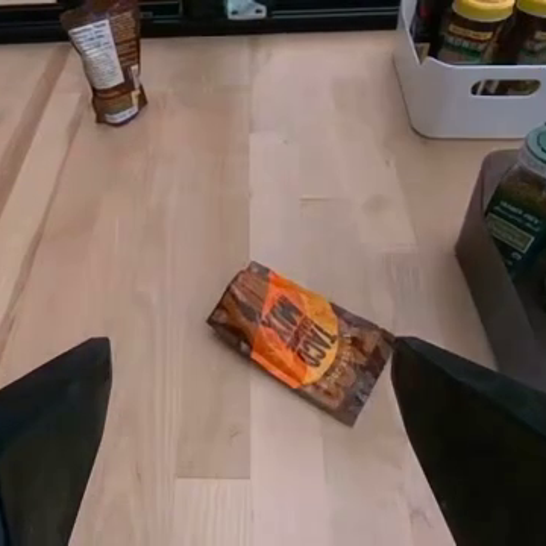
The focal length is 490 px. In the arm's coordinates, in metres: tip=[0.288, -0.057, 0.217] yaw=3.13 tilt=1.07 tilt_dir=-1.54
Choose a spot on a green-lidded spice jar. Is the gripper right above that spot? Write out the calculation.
Green-lidded spice jar: at (540, 182)
Going straight down, the gripper lands: below the image
Gap right in the image: about 0.200 m
Gap up in the image: about 0.194 m
Image right, in the arm's axes = (cos(yaw), sin(yaw)) = (cos(3.13), sin(3.13)) = (-1.000, 0.012)
Image up, in the arm's axes = (-sin(yaw), cos(yaw)) = (-0.012, -1.000)
Move = gap right * image right + gap up * image up = 0.200 * (-1.000, 0.012) + 0.194 * (-0.012, -1.000) = (-0.202, -0.192) m
Target = tip + move = (0.288, -0.057) + (-0.202, -0.192) = (0.086, -0.249) m
Distance to move = sqrt((-0.202)^2 + (-0.192)^2) = 0.279 m
Lined up (within 0.02 m)? 0.279 >= 0.02, so no
